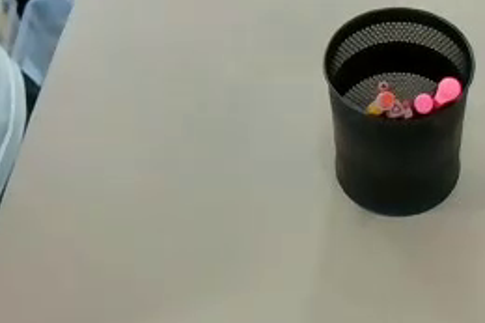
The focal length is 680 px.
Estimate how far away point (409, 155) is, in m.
0.362
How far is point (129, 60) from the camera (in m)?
0.533
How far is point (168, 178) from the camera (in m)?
0.468
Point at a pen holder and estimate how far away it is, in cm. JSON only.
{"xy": [396, 165], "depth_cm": 37.0}
